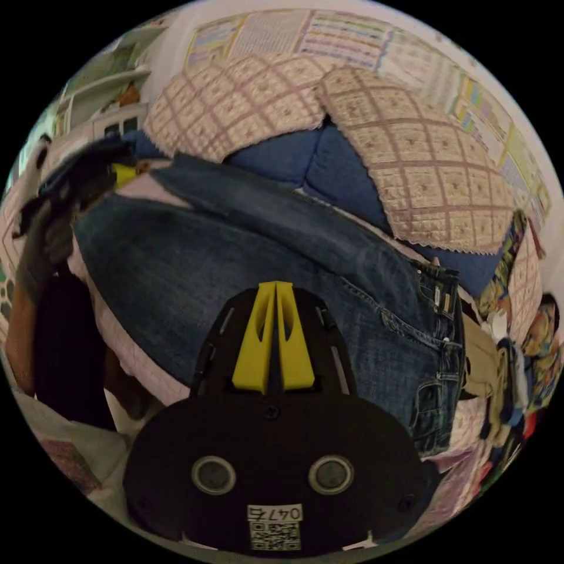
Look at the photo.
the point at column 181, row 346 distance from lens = 26 cm.
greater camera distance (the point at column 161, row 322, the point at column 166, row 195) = The point at column 166, row 195.
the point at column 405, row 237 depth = 65 cm.
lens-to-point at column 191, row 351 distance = 26 cm.
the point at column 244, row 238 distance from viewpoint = 46 cm.
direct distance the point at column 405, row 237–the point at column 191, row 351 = 92 cm.
